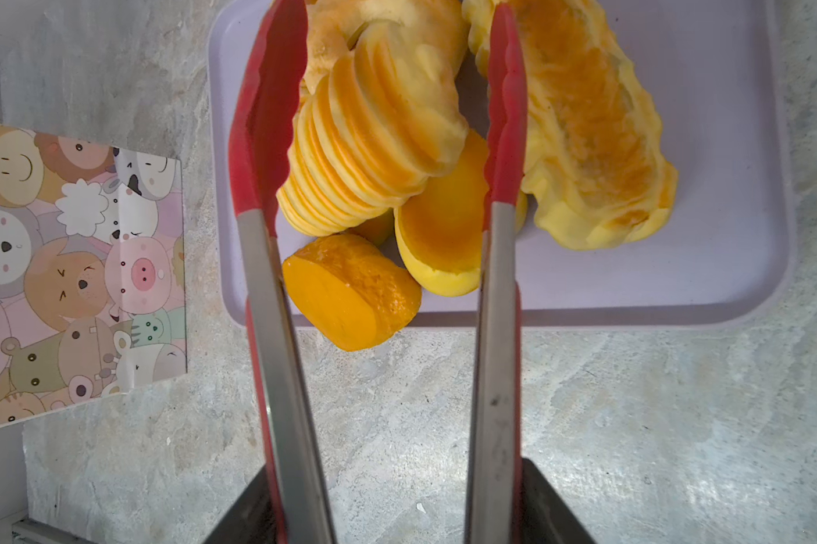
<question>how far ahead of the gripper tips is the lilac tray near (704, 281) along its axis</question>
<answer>10.0 centimeters</answer>
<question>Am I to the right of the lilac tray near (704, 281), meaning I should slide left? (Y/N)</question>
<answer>N</answer>
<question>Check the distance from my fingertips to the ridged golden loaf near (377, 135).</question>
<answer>11.9 centimeters</answer>
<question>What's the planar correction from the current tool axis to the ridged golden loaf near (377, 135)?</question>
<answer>left by 0.6 centimeters, up by 5.7 centimeters</answer>
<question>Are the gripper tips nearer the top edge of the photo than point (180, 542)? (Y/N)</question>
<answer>Y</answer>
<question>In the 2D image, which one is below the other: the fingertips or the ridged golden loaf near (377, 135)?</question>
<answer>the fingertips</answer>
